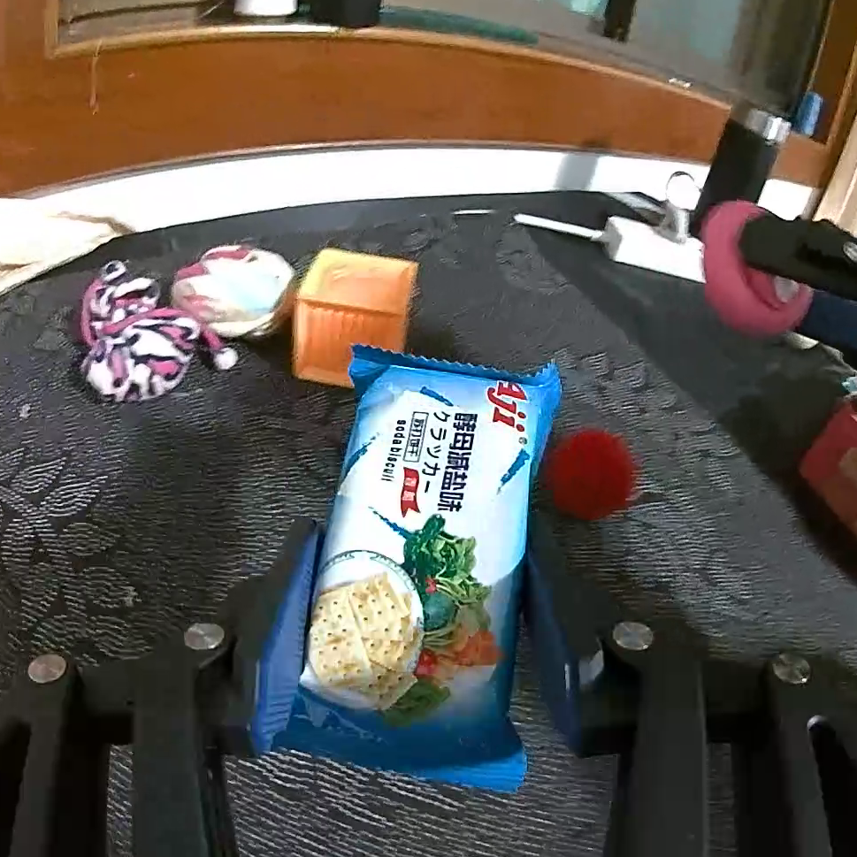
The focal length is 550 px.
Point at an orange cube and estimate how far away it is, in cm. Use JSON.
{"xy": [355, 317], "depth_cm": 26.0}
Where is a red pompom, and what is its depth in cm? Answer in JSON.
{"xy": [591, 474], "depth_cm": 22.9}
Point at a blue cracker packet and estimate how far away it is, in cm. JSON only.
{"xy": [439, 521], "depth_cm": 10.4}
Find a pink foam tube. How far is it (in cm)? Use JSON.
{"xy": [744, 282], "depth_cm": 14.7}
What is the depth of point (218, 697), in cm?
6.5
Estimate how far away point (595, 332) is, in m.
0.370
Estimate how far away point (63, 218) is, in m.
0.341
